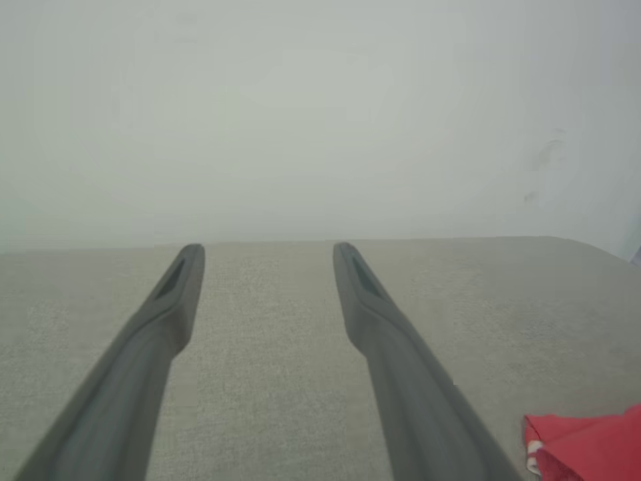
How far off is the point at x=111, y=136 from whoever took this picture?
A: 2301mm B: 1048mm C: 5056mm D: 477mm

D

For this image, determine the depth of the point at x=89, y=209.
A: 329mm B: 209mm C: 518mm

C

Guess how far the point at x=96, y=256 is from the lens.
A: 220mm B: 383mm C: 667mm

B

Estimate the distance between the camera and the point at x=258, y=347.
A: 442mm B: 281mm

B

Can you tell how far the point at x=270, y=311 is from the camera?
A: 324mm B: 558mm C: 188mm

A

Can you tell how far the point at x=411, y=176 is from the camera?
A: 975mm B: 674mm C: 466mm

B

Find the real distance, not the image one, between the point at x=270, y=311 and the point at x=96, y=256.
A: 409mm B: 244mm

B

